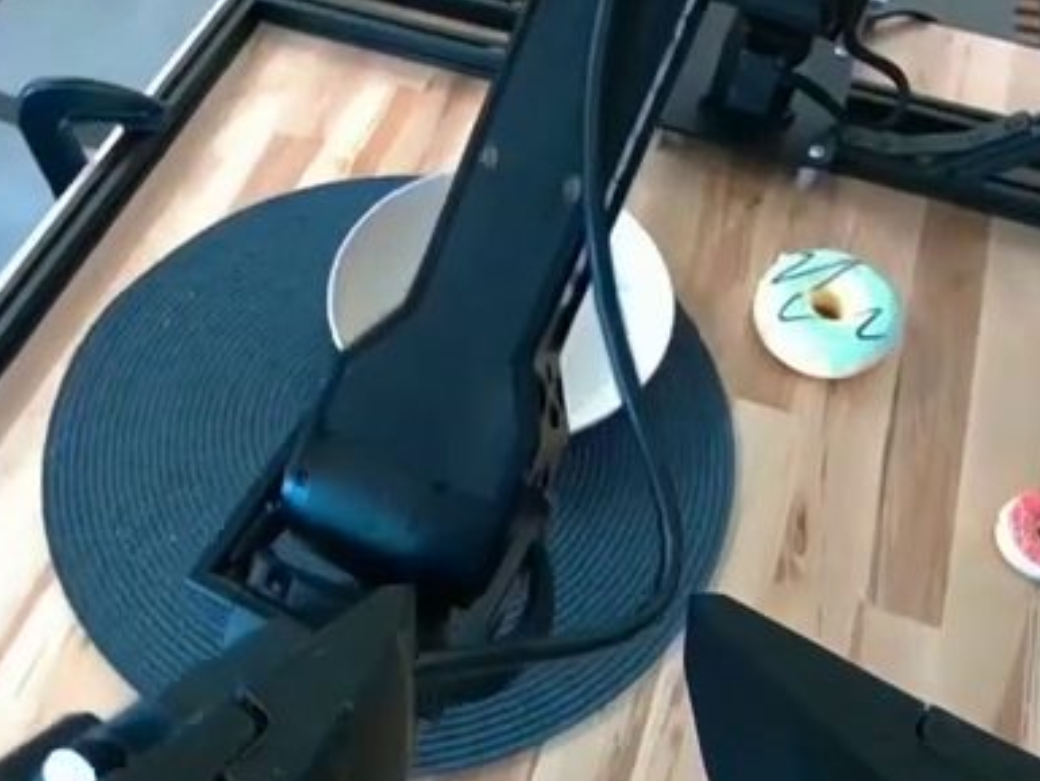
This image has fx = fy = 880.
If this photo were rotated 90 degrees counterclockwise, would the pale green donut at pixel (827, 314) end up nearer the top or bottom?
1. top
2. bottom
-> 1
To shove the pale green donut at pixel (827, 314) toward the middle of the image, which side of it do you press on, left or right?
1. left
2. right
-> 2
